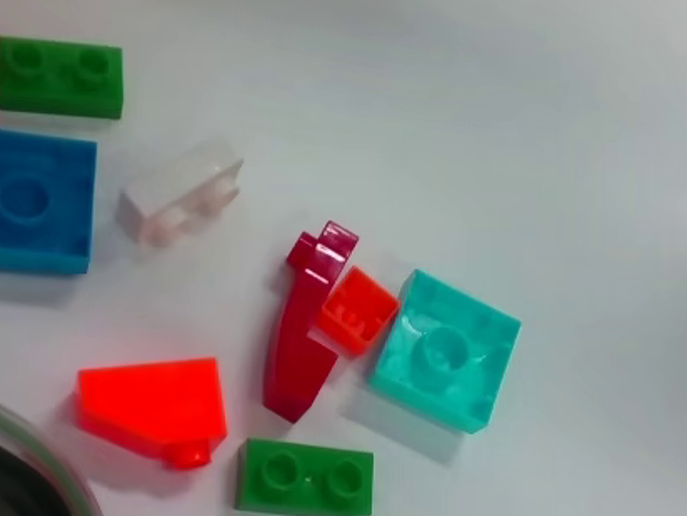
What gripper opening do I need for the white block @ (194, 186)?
~1.5 cm
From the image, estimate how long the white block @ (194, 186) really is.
~3.4 cm
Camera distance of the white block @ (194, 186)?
~25.1 cm
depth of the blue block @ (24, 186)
~24.3 cm
